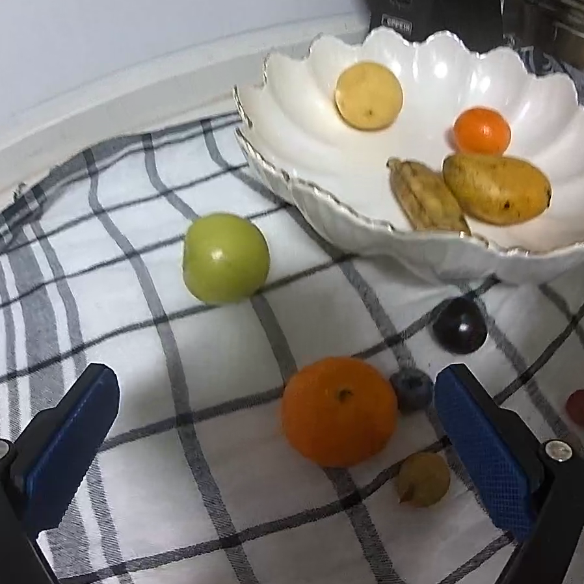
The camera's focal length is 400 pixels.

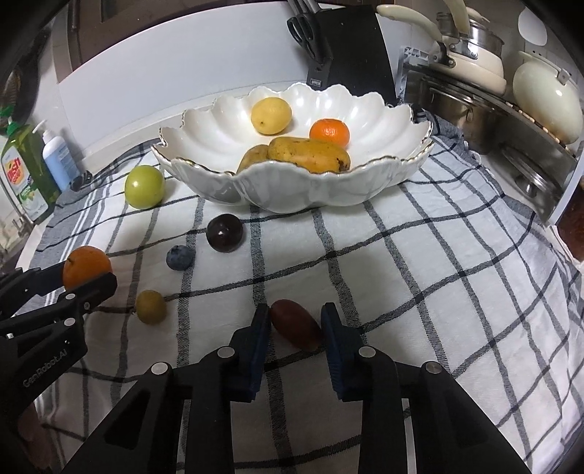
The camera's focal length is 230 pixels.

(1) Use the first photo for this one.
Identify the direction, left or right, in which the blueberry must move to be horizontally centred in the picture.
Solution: left
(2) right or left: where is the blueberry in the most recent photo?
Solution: left
